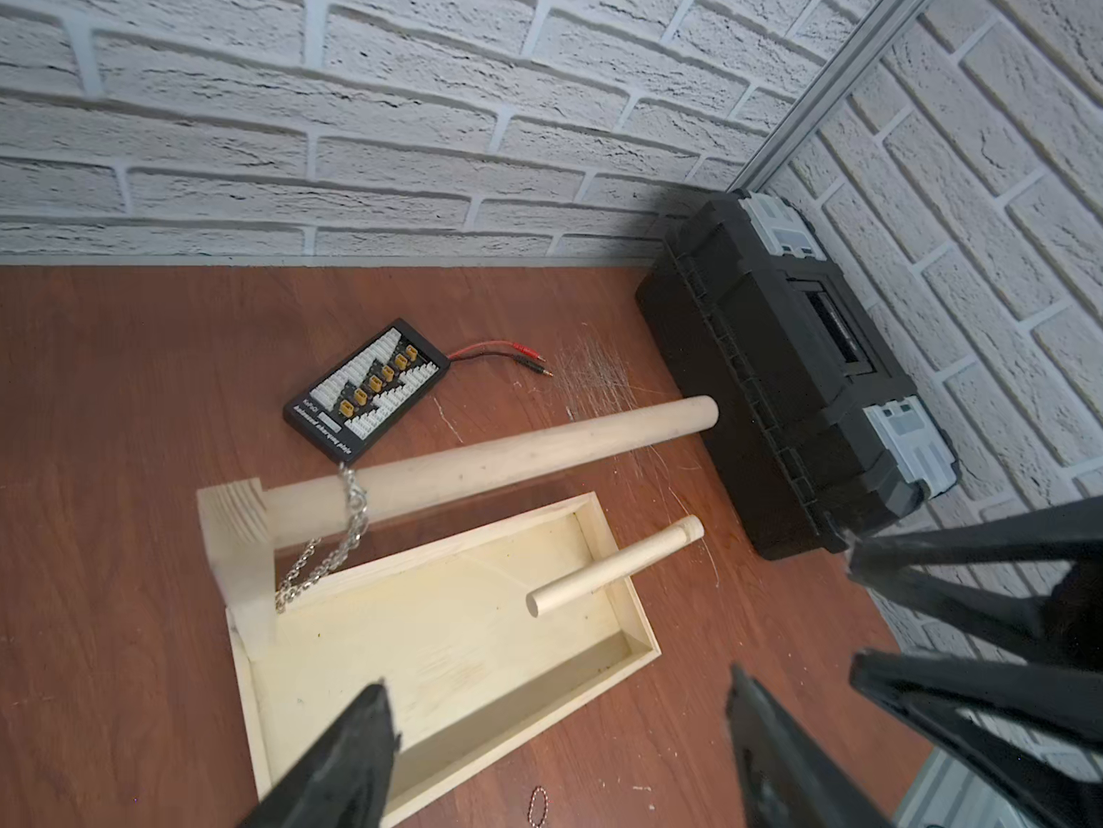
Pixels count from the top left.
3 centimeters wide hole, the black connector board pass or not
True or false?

false

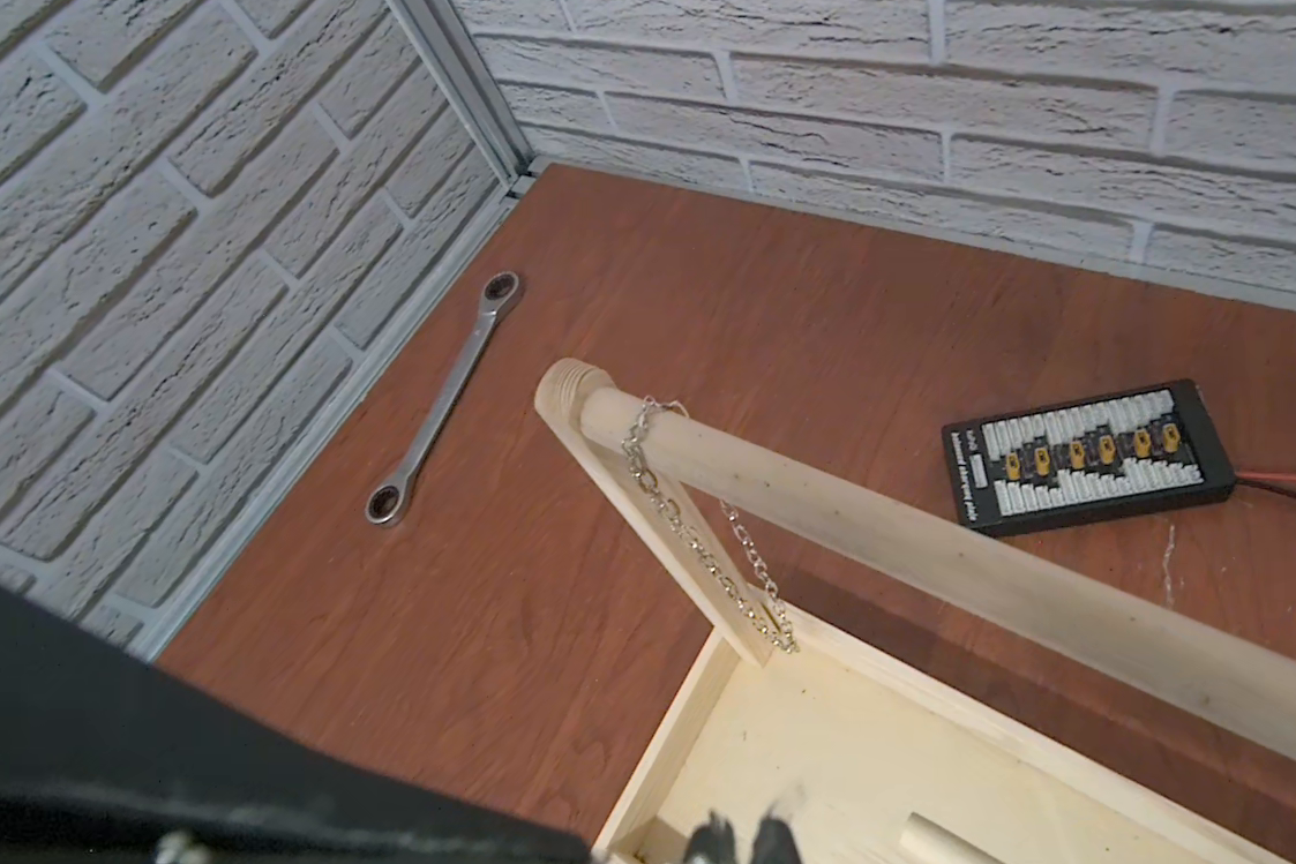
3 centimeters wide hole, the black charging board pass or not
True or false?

false

